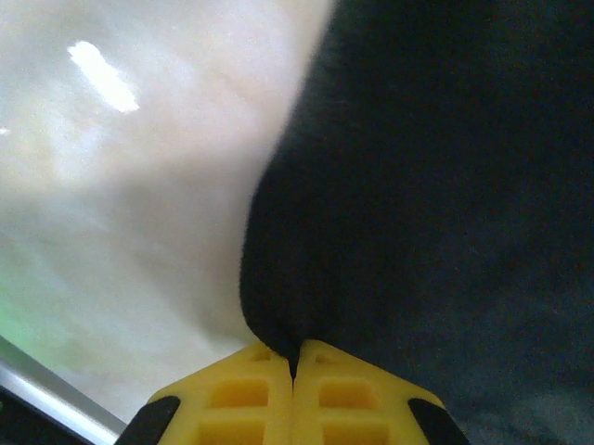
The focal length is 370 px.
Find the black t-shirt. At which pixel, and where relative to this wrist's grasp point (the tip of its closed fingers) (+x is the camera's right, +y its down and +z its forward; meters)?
[418,185], offset (0.026, -0.043, -0.016)

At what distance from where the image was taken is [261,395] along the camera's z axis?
0.07 m

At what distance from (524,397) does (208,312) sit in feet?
0.33

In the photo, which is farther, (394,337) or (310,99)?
(394,337)

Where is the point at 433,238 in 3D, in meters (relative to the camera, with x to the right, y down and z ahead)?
(0.033, 0.003, 0.084)

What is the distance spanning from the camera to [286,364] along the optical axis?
7.6 centimetres

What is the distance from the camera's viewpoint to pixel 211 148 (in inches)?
2.85

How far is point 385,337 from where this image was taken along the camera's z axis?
9.6cm

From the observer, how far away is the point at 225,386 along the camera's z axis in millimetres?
70

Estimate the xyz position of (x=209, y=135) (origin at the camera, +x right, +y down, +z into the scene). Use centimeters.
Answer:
(-1.6, -1.7, 7.1)

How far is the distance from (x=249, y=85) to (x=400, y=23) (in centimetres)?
2.9

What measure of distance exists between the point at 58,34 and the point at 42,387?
0.309ft

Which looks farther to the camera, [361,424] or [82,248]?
[82,248]

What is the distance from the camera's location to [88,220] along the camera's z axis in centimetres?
7.8

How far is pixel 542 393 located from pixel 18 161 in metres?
0.15

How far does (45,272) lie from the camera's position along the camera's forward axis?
0.276 feet

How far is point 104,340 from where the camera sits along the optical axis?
0.314 ft
